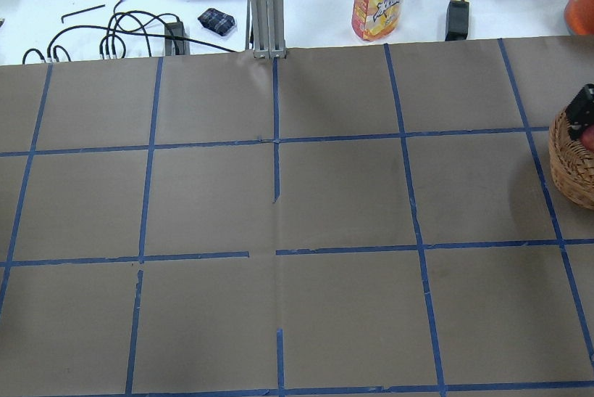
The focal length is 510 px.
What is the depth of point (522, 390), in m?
0.770
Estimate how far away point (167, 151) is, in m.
0.989
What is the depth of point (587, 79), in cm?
99.9
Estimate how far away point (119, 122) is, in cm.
102.9
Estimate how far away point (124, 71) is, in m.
1.084
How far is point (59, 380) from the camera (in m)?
0.810
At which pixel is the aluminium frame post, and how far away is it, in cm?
(268, 16), 97.5 cm
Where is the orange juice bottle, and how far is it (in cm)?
(371, 19), 116.1 cm
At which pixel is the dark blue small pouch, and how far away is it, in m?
(219, 23), 1.206 m
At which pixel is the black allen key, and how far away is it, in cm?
(95, 8), 128.5 cm
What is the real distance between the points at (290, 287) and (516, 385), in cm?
37.9
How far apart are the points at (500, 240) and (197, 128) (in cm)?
60.1
